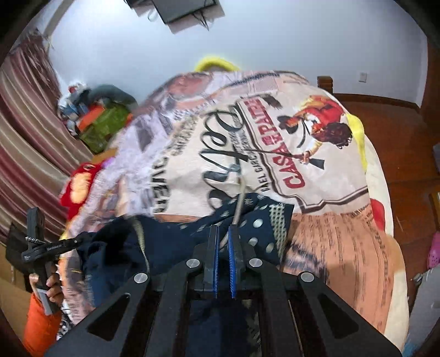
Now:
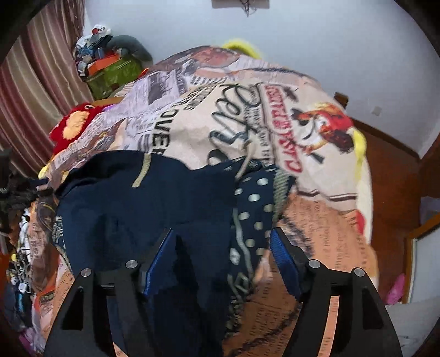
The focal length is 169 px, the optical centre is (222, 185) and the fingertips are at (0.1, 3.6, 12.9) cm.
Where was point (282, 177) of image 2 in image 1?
[278, 211]
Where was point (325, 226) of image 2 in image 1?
[337, 241]
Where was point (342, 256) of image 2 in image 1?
[360, 267]
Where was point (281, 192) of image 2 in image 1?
[281, 226]
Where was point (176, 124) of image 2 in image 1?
[169, 173]
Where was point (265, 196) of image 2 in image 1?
[264, 237]
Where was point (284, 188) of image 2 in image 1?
[282, 222]
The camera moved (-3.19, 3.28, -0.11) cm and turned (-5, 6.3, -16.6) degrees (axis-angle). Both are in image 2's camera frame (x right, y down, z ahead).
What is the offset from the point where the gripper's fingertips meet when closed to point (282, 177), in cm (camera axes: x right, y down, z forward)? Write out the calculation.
In image 1: (278, 211)
Lens distortion: small
With the camera's turn undone = (278, 211) rotated by (5, -6.3, 16.6) degrees = (250, 207)
Shift in x = 250 − 282 = -32 px
Pixels from centre = 250 − 222 = 28 px
Depth = (focal length × move right − pixels from centre × move ahead) / shift = (169 × (-3.19) − 28 × (-0.11)) / (-32) = (-539.11 − (-3.08)) / (-32) = -536.03 / (-32) = 16.8 cm
Right of the camera ≈ 6.3 cm
Down from the camera ≈ -0.8 cm
From the fingertips = (right, down, depth) − fingertips = (6.3, -0.8, 16.8) − (0.1, 3.6, 12.9) = (6.2, -4.4, 3.9) cm
Between the fingers? no
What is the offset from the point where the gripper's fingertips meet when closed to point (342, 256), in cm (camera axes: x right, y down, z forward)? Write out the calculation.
In image 1: (360, 267)
Lens distortion: large, but it has little effect on this depth
With the camera's turn undone = (360, 267) rotated by (5, -6.3, 16.6) degrees = (304, 274)
Shift in x = 304 − 342 = -38 px
Pixels from centre = 304 − 222 = 82 px
Depth = (focal length × move right − pixels from centre × move ahead) / shift = (169 × (-3.19) − 82 × (-0.11)) / (-38) = (-539.11 − (-9.02)) / (-38) = -530.09 / (-38) = 13.9 cm
Right of the camera ≈ 13.3 cm
Down from the camera ≈ 7.9 cm
From the fingertips = (right, down, depth) − fingertips = (13.3, 7.9, 13.9) − (0.1, 3.6, 12.9) = (13.2, 4.3, 1.0) cm
Between the fingers? no
